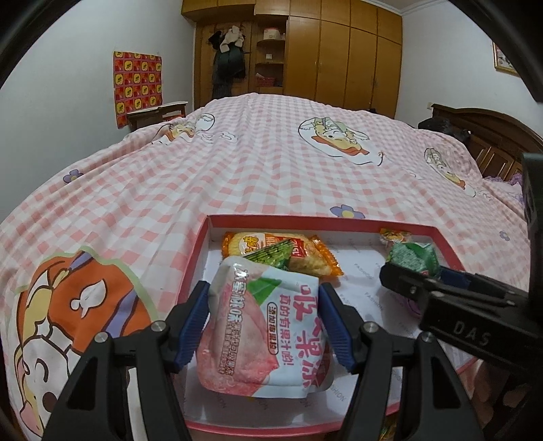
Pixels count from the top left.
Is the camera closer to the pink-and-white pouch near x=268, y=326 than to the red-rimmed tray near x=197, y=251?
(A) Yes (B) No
(A) Yes
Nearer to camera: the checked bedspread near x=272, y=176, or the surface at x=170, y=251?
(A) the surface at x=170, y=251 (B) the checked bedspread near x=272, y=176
(A) the surface at x=170, y=251
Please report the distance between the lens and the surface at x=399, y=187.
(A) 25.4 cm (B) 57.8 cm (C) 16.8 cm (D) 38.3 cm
(D) 38.3 cm
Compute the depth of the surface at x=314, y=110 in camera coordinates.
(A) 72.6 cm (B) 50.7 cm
(A) 72.6 cm
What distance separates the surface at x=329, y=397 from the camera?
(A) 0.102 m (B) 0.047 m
(A) 0.102 m
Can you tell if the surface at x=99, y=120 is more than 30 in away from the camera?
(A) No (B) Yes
(B) Yes
